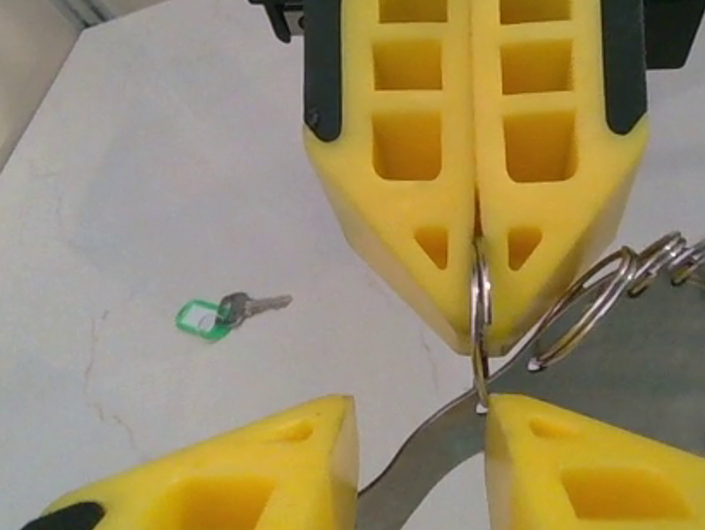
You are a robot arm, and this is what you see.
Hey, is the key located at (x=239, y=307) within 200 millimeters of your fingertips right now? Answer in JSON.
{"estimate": false}
